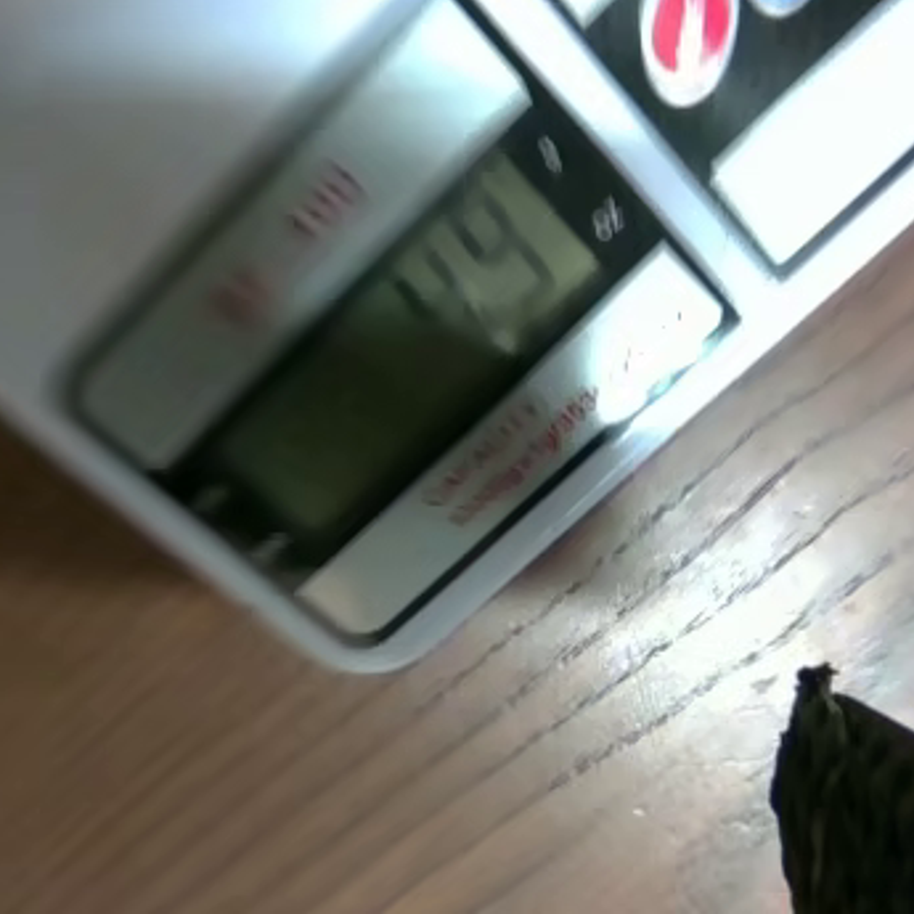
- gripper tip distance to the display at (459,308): 52 millimetres
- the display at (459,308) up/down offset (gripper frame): up: 39 millimetres
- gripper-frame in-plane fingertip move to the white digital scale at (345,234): left: 4 millimetres, then up: 49 millimetres
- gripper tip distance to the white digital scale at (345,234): 59 millimetres
